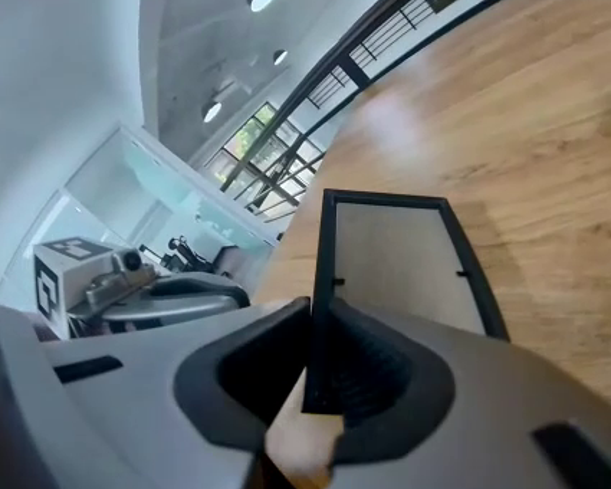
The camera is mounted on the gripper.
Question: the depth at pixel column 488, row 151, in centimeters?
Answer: Maybe 18.1 cm.

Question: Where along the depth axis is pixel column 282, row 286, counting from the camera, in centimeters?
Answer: Looks like 40.0 cm.

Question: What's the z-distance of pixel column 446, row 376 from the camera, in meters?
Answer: It's 0.053 m away.

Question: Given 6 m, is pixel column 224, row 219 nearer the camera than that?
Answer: Yes.

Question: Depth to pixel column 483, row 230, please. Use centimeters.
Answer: 16.1 cm.

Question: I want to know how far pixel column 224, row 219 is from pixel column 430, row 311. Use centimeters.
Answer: It comes to 274.3 cm.

